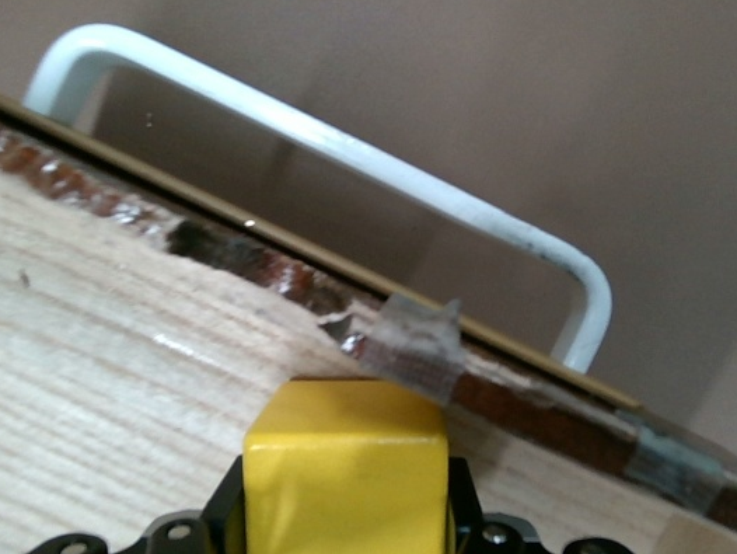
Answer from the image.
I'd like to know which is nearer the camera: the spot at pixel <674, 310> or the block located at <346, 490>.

block located at <346, 490>

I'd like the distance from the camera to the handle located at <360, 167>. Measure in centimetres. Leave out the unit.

14.7

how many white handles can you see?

There is one white handle.

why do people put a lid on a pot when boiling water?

The lid keeps heat in so the water boils faster.

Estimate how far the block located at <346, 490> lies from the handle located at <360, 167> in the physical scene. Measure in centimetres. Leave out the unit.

8.3

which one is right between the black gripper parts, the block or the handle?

Block

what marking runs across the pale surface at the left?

It has streaky lines like wood grain.

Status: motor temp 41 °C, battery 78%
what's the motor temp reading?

The motor temp is 41 °C.

